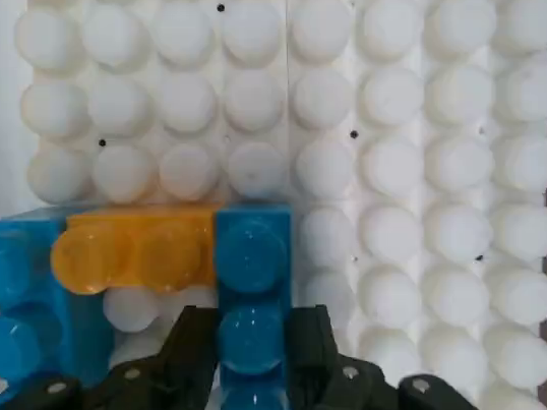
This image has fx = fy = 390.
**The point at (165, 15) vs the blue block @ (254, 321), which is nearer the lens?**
the blue block @ (254, 321)

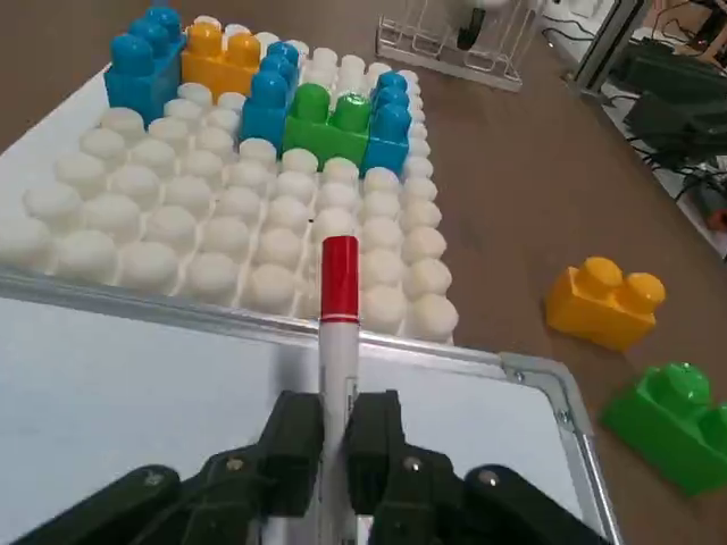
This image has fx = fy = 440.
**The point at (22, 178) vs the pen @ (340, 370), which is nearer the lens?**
the pen @ (340, 370)

